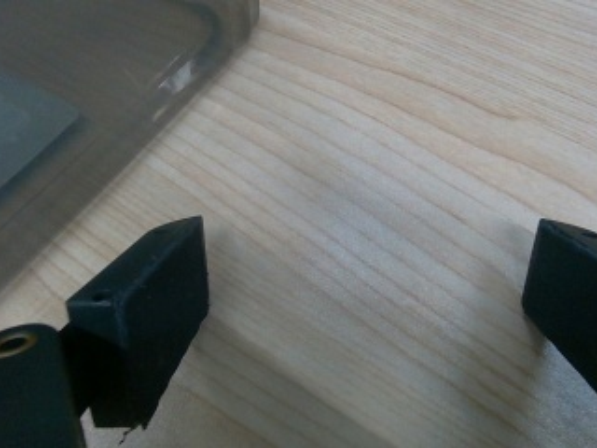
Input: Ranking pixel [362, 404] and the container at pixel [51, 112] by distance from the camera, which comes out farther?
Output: The container at pixel [51, 112] is the farther one.
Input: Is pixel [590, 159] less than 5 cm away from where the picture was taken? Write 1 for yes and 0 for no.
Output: 0
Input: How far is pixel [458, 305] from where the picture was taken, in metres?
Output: Looks like 0.098 m.
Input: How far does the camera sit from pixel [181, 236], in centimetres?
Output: I'd say 8.1 cm.
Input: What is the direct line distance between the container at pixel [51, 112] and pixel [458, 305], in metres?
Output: Best guess: 0.137 m.
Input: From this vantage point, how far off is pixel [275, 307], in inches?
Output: The camera is 4.0 in from pixel [275, 307].
